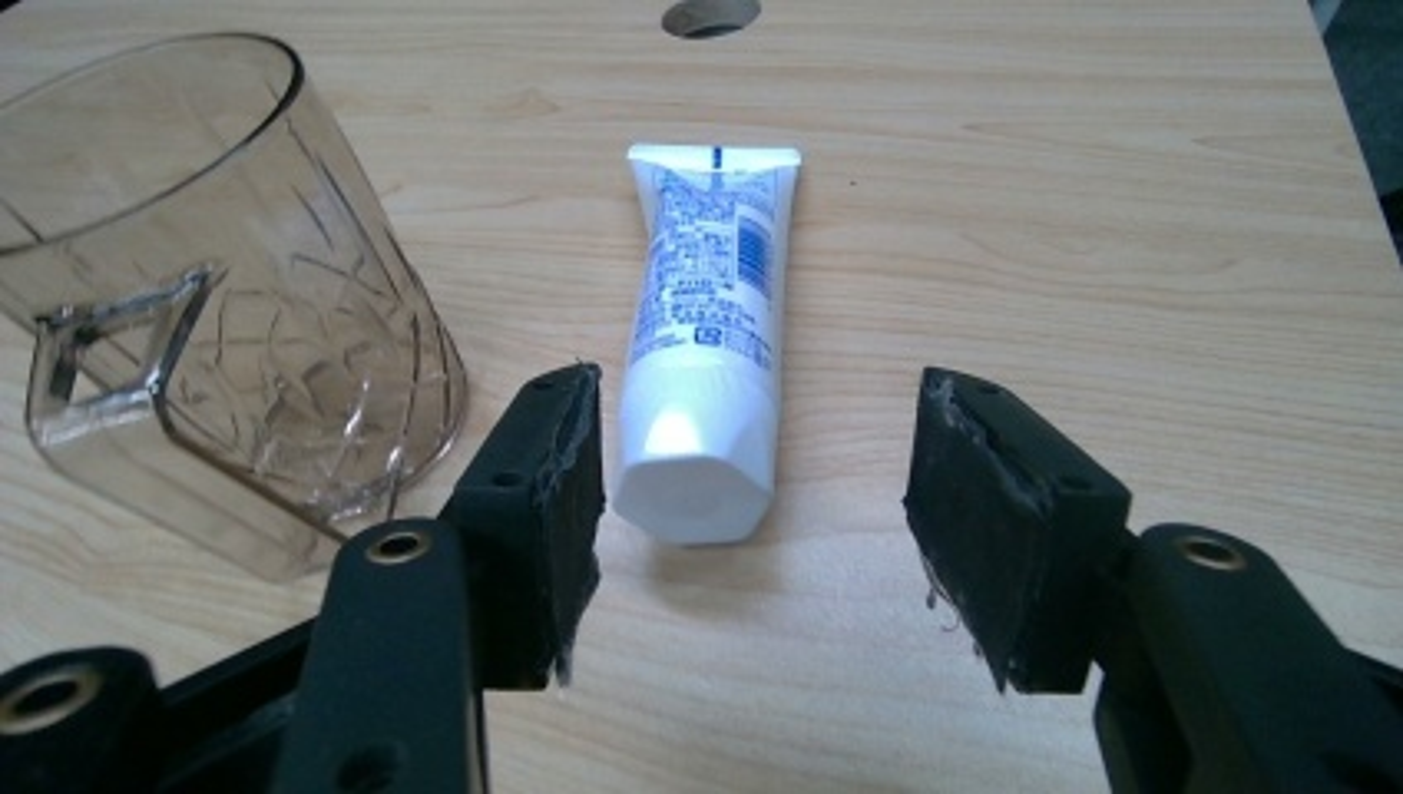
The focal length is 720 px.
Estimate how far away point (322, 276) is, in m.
0.154
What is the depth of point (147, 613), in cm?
18.8
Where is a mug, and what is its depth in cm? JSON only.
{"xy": [249, 382], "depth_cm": 15.0}
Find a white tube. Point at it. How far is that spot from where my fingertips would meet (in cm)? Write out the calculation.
Where the fingertips would meet: pixel (757, 438), depth: about 11.2 cm
White tube: pixel (699, 405), depth: about 15.5 cm
Forward = object depth - fingertip depth = 15.5 - 11.2 = 4.3 cm
Right of the fingertips: about -0.9 cm
Down from the fingertips: about -0.5 cm
Straight-line distance = sqrt(forward^2 + right^2 + down^2) = sqrt(4.3^2 + (-0.9)^2 + (-0.5)^2) = 4.4 cm
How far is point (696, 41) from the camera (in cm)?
34.1
